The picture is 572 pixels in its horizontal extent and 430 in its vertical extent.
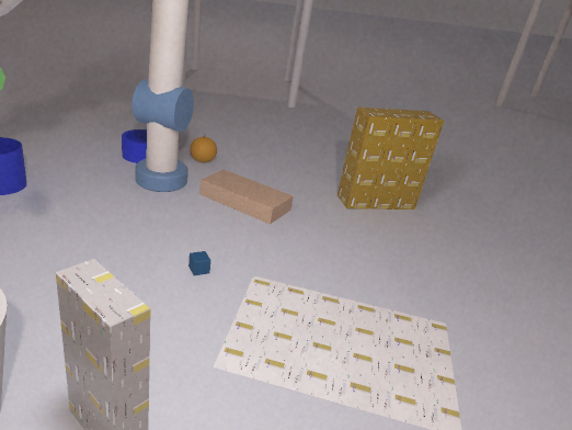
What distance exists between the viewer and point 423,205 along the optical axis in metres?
1.118

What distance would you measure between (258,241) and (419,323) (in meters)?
0.300

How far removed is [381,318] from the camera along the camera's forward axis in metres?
0.735

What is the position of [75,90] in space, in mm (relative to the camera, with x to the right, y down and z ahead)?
(-670, -396, 1511)

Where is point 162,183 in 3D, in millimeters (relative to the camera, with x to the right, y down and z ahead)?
(-250, -63, 972)

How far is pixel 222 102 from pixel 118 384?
131.8 cm

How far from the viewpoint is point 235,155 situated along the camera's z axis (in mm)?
1221

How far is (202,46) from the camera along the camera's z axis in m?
2.422

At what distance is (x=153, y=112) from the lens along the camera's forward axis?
0.918 m

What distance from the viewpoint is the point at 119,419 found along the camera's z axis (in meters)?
0.424

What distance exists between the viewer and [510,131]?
1775 mm

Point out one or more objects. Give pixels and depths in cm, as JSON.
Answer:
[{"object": "box", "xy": [246, 195], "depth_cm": 95.1}, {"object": "cube", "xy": [199, 263], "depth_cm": 74.4}]

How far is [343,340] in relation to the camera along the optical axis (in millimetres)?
677
